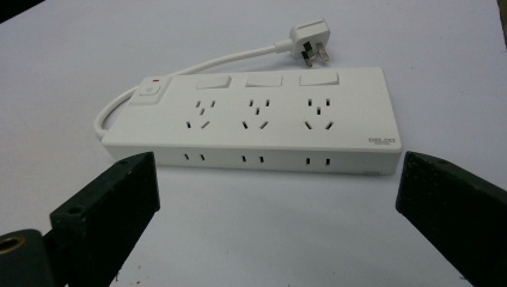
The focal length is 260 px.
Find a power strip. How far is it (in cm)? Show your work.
Position in the image: (301, 121)
Edge pixels: (115, 121), (395, 121)
Size in the image = 395 − 115 = 280 px
Physical size ≈ 21.0 cm
Distance from the camera = focal length × physical size / size in the image = 260 × 21.0 / 280 = 19.5 cm
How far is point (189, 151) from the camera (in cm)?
18.6
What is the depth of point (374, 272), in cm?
13.4
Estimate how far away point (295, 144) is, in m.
0.17
